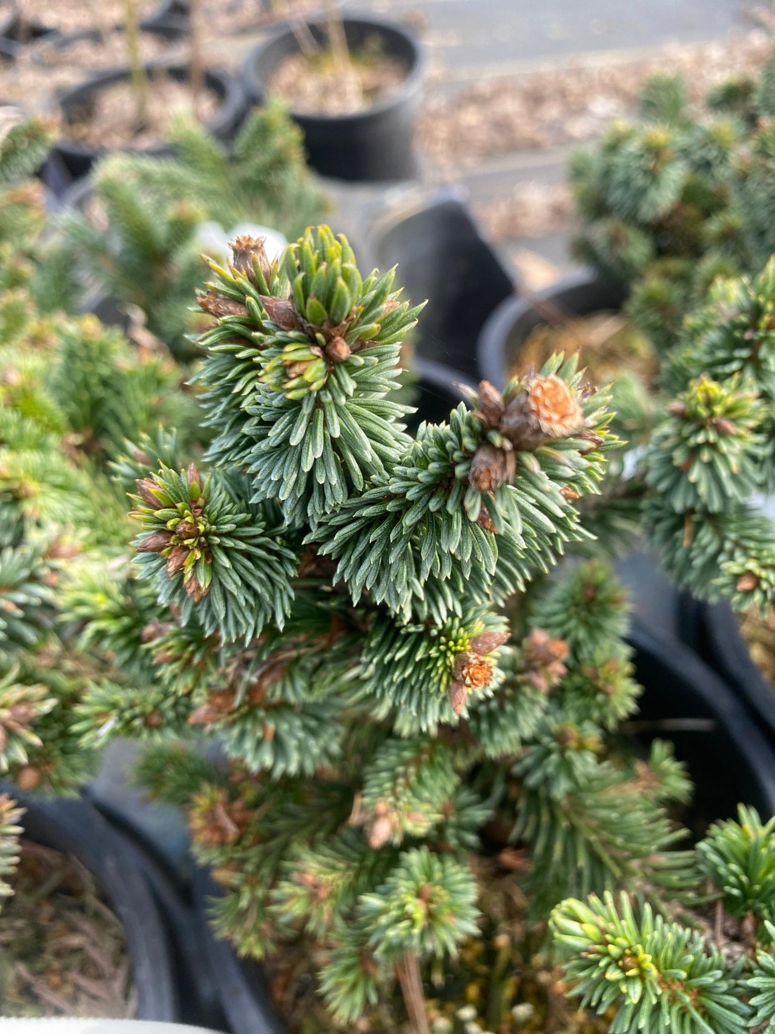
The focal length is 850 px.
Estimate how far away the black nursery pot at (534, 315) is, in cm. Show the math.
Opposite edges: (482, 376), (617, 284)
Real size ≈ 10.1 cm
Size in pixels = √((617 − 482)² + (376 − 284)²) = 163 px
Distance from the camera = focal length × real size / size in pixels = 850 × 10.1 / 163 = 52.7 cm
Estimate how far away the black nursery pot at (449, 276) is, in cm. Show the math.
Opposite edges: (390, 218), (476, 383)
Real size ≈ 12.4 cm
Size in pixels = √((476 − 390)² + (383 − 218)²) = 186 px
Distance from the camera = focal length × real size / size in pixels = 850 × 12.4 / 186 = 56.7 cm
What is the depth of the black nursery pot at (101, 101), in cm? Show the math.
Opposite edges: (53, 147), (246, 96)
Real size ≈ 17.6 cm
Size in pixels = √((246 − 53)² + (147 − 96)²) = 200 px
Distance from the camera = focal length × real size / size in pixels = 850 × 17.6 / 200 = 74.8 cm
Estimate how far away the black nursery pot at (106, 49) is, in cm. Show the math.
Opposite edges: (29, 57), (183, 40)
Real size ≈ 16.1 cm
Size in pixels = √((183 − 29)² + (57 − 40)²) = 155 px
Distance from the camera = focal length × real size / size in pixels = 850 × 16.1 / 155 = 88.3 cm
